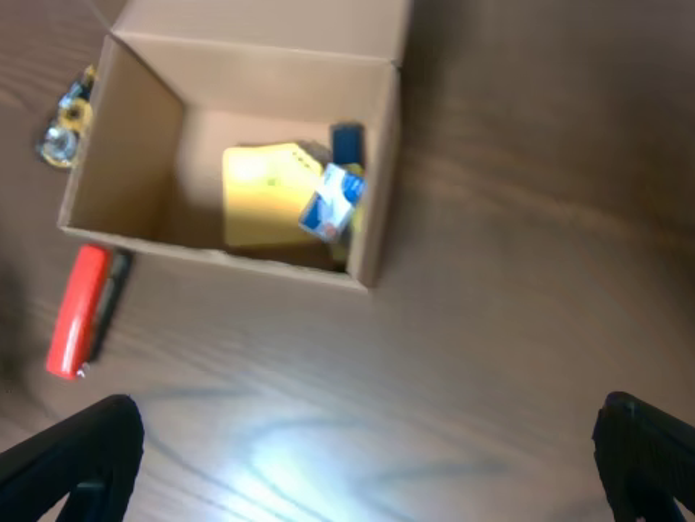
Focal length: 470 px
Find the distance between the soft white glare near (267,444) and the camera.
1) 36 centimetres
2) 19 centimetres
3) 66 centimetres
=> 1
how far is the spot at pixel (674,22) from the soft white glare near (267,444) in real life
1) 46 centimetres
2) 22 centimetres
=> 1
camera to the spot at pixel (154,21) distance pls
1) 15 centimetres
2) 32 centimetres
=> 2
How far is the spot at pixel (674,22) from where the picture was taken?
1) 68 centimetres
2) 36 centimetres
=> 2
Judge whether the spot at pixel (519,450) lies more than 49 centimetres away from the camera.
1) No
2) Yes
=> 1
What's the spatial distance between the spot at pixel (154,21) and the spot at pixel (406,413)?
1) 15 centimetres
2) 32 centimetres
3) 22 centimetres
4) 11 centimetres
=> 2
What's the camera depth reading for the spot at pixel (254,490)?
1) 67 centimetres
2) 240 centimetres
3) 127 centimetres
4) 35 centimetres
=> 4
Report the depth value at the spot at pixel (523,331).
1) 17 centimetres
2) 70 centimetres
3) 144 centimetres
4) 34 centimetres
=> 4
